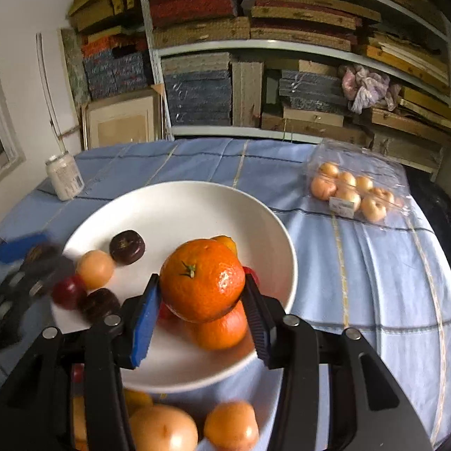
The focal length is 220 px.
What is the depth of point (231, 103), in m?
1.067
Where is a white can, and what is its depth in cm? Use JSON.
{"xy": [63, 172], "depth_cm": 33.8}
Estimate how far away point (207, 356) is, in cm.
14.9
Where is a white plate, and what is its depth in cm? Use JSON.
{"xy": [170, 214], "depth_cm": 28.6}
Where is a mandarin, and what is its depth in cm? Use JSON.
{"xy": [203, 276], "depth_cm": 9.8}
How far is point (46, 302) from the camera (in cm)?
20.8
